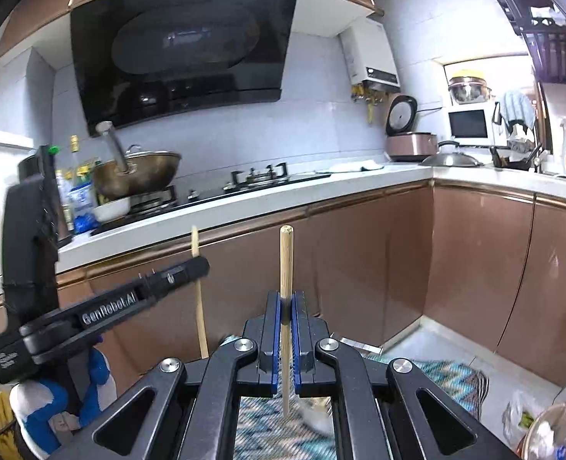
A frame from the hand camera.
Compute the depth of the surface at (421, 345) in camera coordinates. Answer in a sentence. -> Along the camera's viewing axis, the surface at (421, 345) is 897 millimetres out.
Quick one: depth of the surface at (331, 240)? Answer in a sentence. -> The surface at (331, 240) lies at roughly 645 millimetres from the camera.
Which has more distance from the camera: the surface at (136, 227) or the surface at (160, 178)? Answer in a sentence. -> Between the surface at (136, 227) and the surface at (160, 178), the one that lies farther from the camera is the surface at (160, 178).
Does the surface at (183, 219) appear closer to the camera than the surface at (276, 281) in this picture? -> yes
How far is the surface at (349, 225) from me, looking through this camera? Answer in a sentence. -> Looking through the camera, the surface at (349, 225) is about 662 millimetres away.
